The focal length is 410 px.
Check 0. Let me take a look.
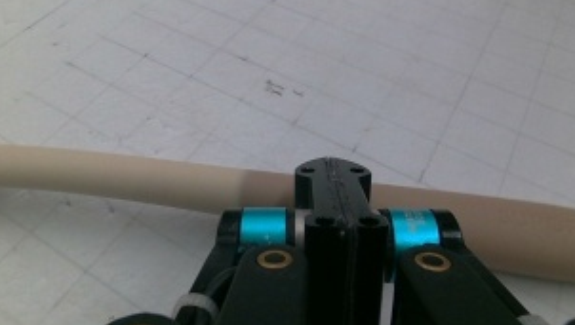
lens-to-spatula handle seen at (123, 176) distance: 10.1 cm
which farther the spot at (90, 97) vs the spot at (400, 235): the spot at (90, 97)
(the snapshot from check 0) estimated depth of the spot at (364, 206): 8.1 cm
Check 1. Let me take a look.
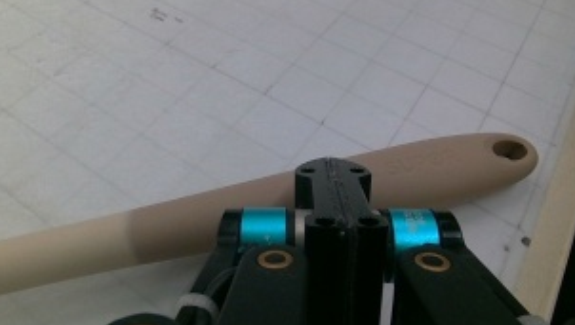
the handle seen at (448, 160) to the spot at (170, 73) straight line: 10.5 cm
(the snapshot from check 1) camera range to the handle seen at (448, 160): 11.0 cm
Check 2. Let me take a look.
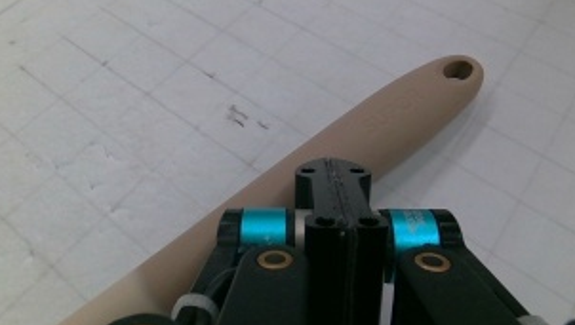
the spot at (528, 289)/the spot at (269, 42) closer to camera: the spot at (528, 289)
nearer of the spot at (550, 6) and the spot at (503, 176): the spot at (503, 176)
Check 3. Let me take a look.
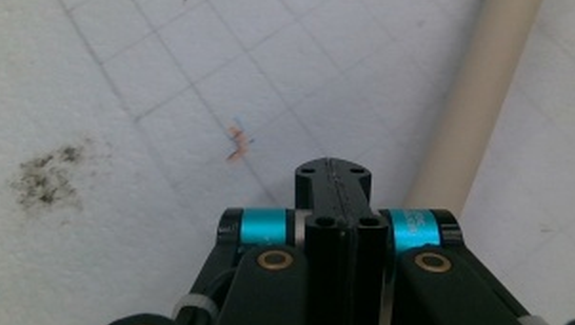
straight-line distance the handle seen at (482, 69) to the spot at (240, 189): 7.4 cm
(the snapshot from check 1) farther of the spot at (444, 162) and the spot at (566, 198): the spot at (566, 198)
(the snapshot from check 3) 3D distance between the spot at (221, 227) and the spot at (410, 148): 6.2 cm
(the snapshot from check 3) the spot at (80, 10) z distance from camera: 13.6 cm
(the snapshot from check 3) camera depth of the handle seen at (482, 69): 11.2 cm
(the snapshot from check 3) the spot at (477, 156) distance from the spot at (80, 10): 13.0 cm
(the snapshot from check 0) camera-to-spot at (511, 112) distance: 15.5 cm
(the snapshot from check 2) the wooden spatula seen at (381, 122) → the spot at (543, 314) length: 6.5 cm
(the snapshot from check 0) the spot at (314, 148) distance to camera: 14.3 cm
